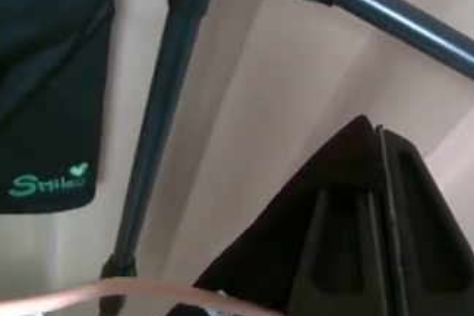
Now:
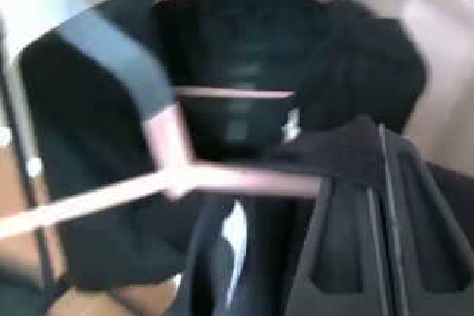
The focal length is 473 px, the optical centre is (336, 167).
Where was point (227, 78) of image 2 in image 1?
out of view
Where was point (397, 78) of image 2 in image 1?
out of view
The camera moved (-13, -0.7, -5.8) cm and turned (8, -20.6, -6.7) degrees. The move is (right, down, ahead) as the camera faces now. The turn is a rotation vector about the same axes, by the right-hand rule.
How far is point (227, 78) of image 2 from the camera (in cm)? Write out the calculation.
Same point in image 1: out of view, so can't triangulate
Depth by eye: about 48.7 cm
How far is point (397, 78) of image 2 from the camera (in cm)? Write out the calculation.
Same point in image 1: out of view, so can't triangulate
Depth by eye: about 51.2 cm
